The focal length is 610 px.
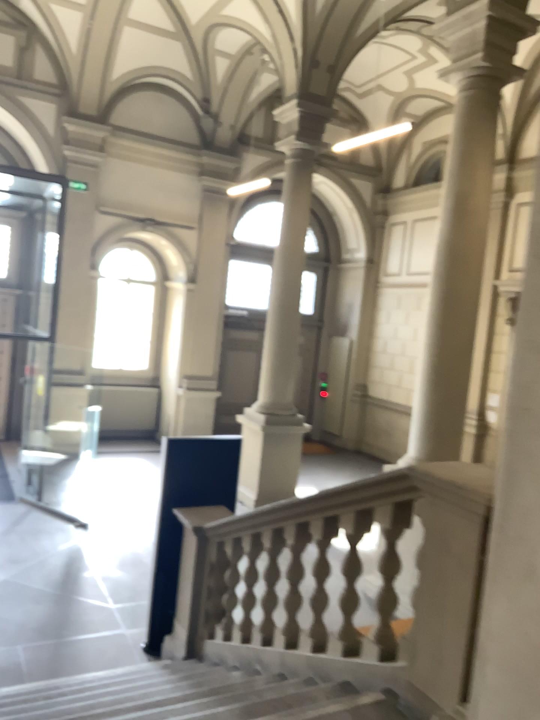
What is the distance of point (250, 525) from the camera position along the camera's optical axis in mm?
3957

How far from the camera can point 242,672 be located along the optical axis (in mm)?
3451

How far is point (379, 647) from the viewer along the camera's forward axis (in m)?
2.85

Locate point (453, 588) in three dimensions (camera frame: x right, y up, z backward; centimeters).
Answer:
(71, -90, -233)

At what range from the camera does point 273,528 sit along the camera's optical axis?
3719mm

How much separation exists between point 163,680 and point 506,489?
8.77ft

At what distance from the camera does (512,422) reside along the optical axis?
5.87ft

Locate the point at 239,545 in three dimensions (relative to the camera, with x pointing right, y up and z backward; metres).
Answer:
(-0.20, -1.33, -4.16)

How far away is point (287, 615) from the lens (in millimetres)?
3631

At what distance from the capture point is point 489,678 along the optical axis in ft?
6.05

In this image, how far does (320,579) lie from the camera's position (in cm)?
339

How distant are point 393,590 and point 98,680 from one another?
2076mm

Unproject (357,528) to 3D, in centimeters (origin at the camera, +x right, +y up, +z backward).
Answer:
(46, -91, -314)

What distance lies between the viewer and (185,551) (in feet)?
15.7
